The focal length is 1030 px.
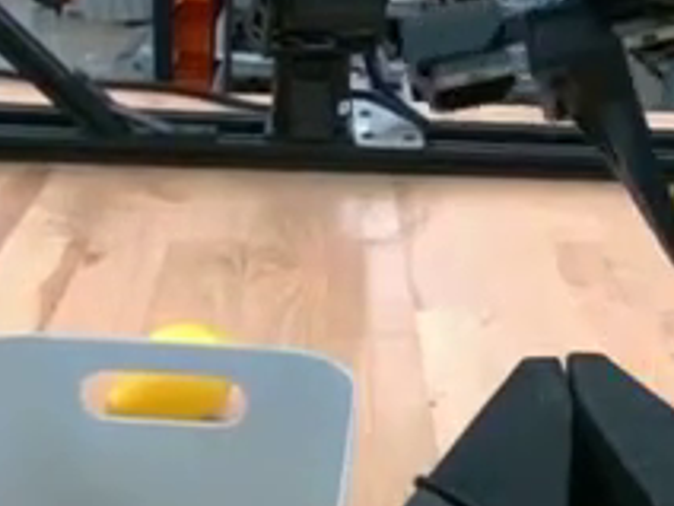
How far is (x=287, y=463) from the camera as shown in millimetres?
382

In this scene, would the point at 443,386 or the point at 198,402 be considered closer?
the point at 198,402

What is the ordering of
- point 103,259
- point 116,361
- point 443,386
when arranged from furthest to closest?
point 103,259 → point 443,386 → point 116,361

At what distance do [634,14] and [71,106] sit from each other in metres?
0.482

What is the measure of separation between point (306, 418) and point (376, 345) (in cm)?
14.8

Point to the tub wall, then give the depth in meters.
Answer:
[141,478], 0.391 meters

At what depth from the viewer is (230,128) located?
2.440 ft

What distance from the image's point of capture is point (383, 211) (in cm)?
65.9

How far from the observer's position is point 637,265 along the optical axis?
594 millimetres

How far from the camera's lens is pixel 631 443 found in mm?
80

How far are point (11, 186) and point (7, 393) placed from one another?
0.330 meters

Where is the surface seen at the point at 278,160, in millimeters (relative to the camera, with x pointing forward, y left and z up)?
(715, 38, 64)

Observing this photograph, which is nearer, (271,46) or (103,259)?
(103,259)

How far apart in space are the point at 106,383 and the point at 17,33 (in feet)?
1.222

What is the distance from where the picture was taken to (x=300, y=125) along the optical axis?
0.725m

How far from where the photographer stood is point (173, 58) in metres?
2.438

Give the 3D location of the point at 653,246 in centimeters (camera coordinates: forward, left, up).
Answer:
(61.5, -19.7, 0.4)

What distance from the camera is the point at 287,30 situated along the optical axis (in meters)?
0.685
